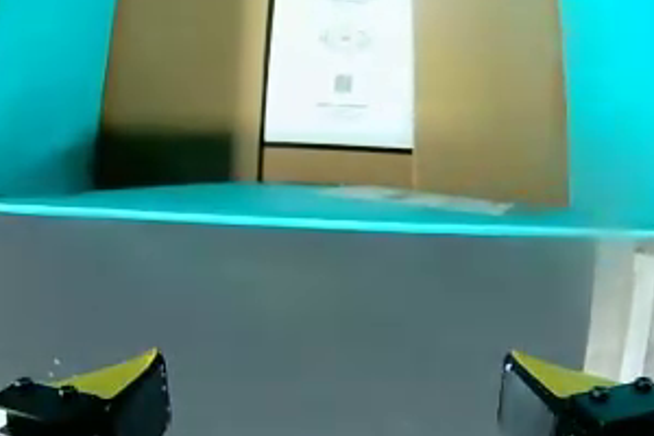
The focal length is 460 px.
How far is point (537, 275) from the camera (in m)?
0.351
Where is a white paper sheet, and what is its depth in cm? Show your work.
Location: (341, 46)
Endpoints: (269, 51), (410, 51)
Apparent span = 410 - 269 = 141 px
Actual span ≈ 11.2 cm
Distance = focal length · actual span / apparent span = 460 · 11.2 / 141 = 36.5 cm
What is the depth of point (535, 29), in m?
0.348
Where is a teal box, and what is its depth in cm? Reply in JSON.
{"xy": [29, 9], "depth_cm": 22.3}
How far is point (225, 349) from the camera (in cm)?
34.9
